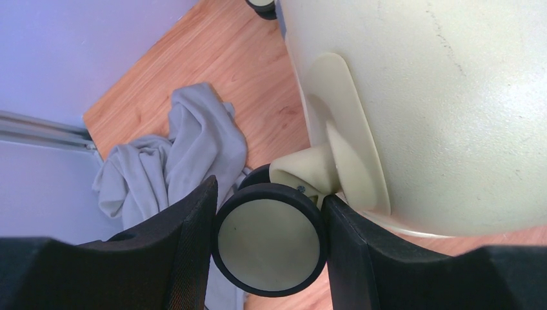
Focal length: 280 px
<question>distance from camera to the spot at pixel (501, 14)? A rough figure will do.</question>
<answer>9 centimetres</answer>
<question>What's the range from the camera to the spot at pixel (82, 137)? A rough figure will do.</question>
<answer>49 centimetres</answer>
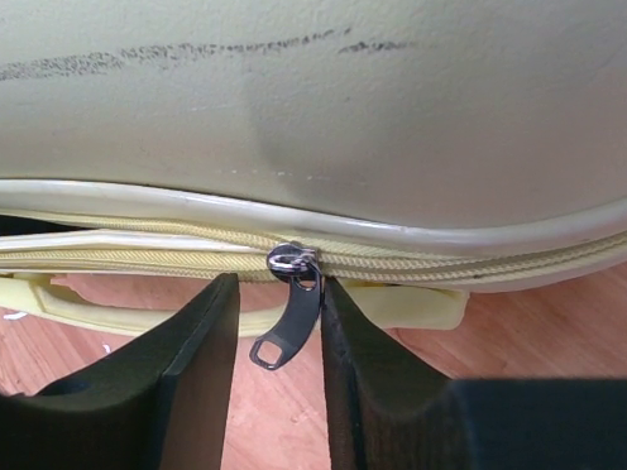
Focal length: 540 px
<question>distance from camera to the spot at pixel (276, 379)? A rough figure will do.</question>
<answer>26 centimetres</answer>
<question>What's the range from the camera to the spot at pixel (28, 325)? A rough figure will do.</question>
<answer>33 centimetres</answer>
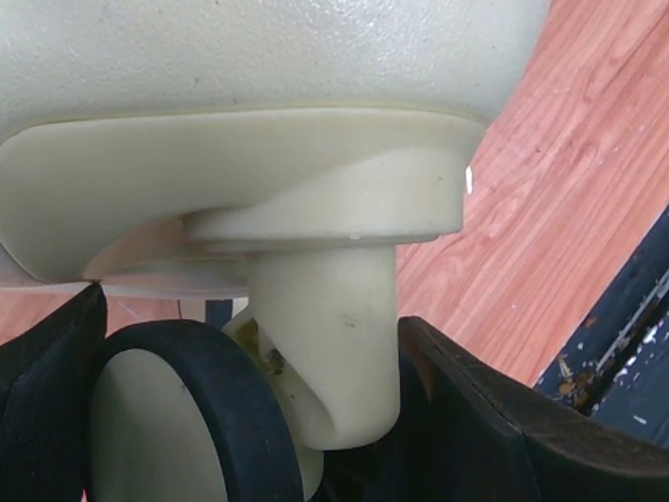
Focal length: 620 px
<question>distance from camera to the spot at pixel (150, 239)? A rough figure will do.</question>
<answer>11 centimetres</answer>
<question>What's the range from the camera to the spot at pixel (279, 409)? A rough figure will do.</question>
<answer>11 centimetres</answer>
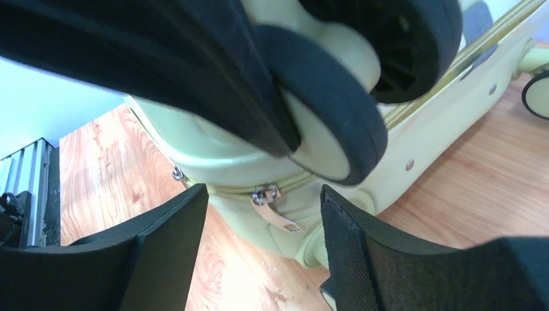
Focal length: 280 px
<question>distance from camera to the spot at pixel (436, 153)? A rough figure will do.</question>
<answer>24 centimetres</answer>
<question>What's the range from the camera to the spot at pixel (530, 49)? A rough figure will do.</question>
<answer>27 centimetres</answer>
